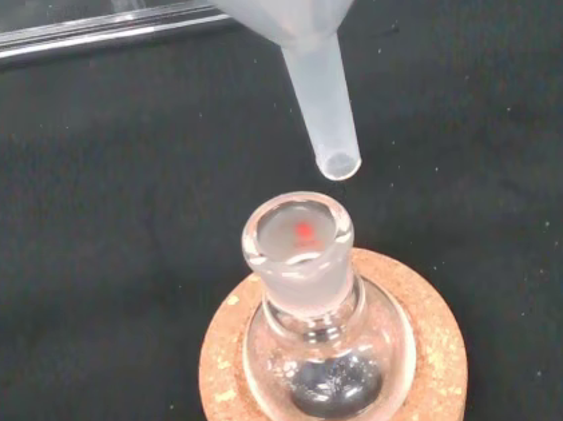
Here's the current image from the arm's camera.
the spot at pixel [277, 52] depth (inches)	13.8
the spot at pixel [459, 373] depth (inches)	9.1
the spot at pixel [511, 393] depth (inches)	10.1
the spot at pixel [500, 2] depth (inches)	13.8
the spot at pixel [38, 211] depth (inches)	12.6
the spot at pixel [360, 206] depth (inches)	11.9
